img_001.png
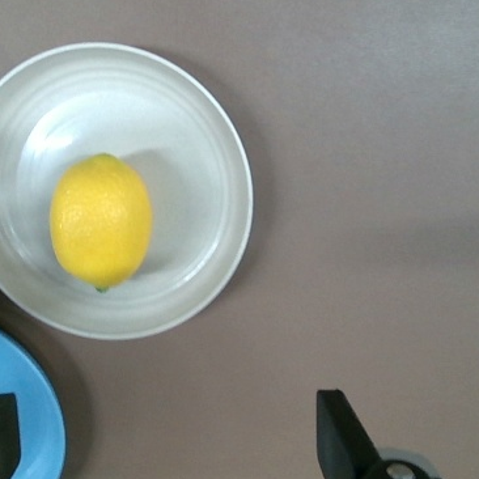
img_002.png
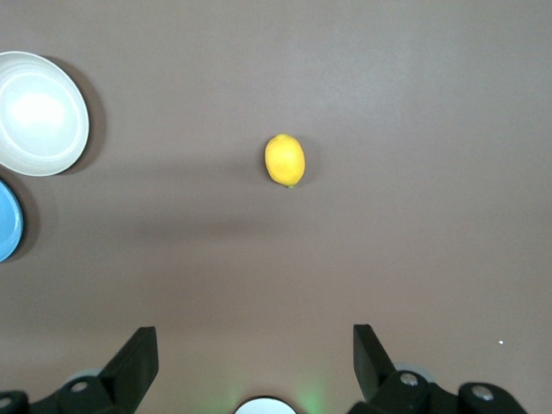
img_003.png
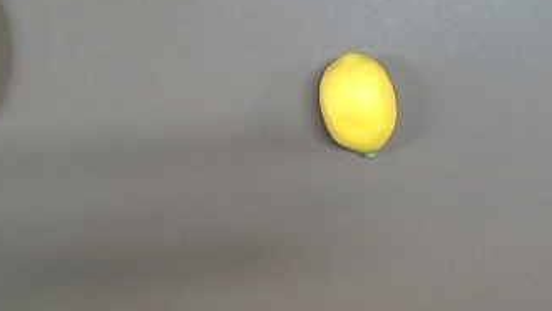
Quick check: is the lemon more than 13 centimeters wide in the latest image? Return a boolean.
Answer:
false
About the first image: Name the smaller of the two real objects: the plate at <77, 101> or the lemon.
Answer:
the lemon
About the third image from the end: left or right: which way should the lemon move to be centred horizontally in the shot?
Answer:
right
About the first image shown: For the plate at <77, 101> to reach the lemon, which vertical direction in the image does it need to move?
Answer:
down
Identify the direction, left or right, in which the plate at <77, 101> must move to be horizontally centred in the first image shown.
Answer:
right
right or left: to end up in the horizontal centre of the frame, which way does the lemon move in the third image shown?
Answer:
left
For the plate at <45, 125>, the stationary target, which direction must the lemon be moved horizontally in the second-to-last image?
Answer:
left
